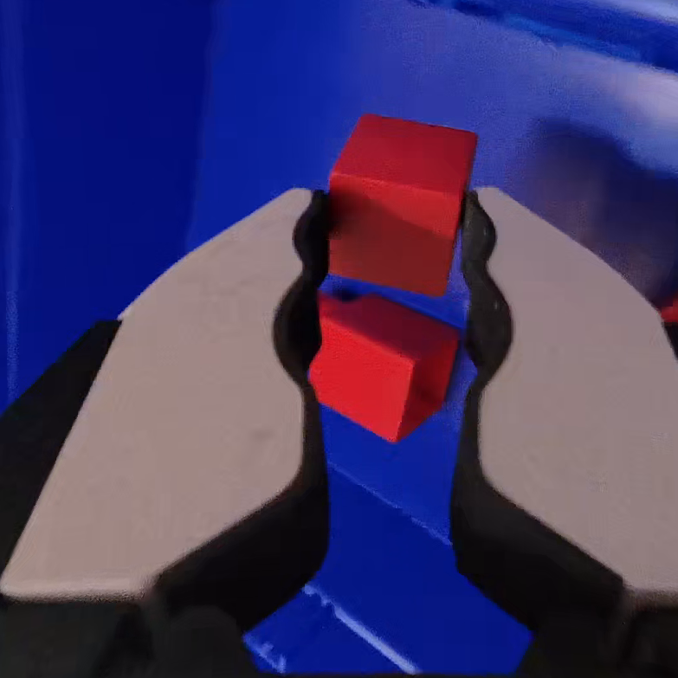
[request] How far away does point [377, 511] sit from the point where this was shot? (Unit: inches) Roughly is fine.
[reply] 11in
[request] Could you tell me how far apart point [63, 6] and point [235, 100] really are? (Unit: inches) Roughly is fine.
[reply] 3in
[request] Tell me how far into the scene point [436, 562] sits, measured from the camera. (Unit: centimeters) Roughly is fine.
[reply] 27cm
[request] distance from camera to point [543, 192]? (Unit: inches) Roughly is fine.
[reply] 8in
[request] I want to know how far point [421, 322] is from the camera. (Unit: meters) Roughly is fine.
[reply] 0.24m
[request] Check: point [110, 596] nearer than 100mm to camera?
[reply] yes
